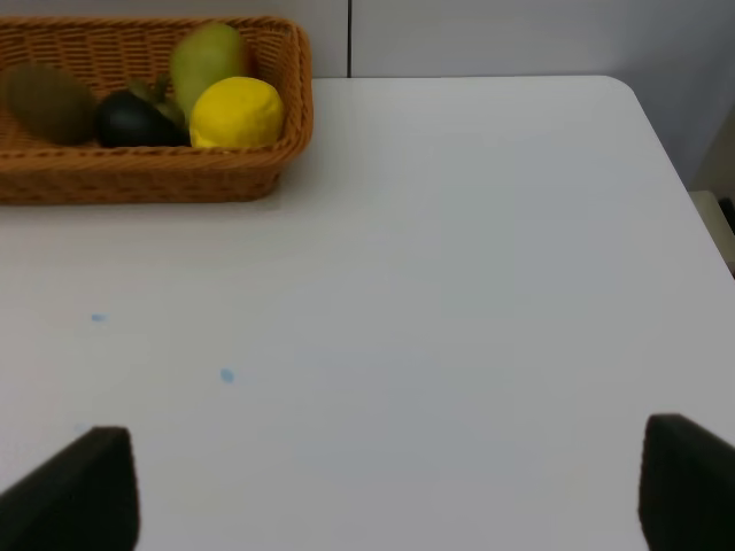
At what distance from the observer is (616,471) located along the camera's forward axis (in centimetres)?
39.8

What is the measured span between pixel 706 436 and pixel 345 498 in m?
0.299

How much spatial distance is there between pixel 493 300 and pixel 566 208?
0.122 meters

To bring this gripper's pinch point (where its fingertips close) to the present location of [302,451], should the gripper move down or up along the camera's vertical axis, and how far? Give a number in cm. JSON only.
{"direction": "down", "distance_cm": 6.8}

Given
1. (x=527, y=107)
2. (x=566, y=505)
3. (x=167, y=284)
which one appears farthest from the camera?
(x=527, y=107)

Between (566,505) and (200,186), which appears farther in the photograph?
(200,186)

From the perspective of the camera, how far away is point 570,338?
1.519ft

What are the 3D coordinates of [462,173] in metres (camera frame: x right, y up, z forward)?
(0.079, 0.089, 0.578)

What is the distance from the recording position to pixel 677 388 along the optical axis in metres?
0.438

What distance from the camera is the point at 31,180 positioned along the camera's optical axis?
0.497 meters

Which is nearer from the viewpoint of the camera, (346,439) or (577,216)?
(346,439)

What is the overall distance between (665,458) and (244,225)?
0.448 m

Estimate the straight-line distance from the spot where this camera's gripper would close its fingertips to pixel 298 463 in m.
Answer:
0.288

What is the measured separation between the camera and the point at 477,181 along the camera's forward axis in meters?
0.572

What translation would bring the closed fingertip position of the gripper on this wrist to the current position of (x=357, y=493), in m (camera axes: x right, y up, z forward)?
(-0.010, -0.087, 0.264)

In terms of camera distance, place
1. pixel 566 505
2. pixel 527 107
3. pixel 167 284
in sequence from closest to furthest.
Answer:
1. pixel 566 505
2. pixel 167 284
3. pixel 527 107

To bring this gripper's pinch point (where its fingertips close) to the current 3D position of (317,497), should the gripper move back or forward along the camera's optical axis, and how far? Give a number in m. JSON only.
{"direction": "forward", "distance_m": 0.262}

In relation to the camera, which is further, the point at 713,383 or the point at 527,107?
the point at 527,107

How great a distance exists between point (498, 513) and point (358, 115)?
38.5 cm

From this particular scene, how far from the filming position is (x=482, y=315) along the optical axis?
0.474m

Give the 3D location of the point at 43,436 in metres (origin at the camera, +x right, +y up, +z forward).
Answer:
(-0.187, -0.090, 0.403)

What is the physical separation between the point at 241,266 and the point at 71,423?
153 millimetres

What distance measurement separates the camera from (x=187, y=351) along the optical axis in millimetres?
446

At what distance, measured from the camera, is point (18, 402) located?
418mm

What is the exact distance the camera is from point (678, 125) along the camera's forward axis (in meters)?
0.735

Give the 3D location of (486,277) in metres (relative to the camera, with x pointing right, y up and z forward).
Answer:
(0.086, 0.003, 0.498)

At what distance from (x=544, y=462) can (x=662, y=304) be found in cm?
16.0
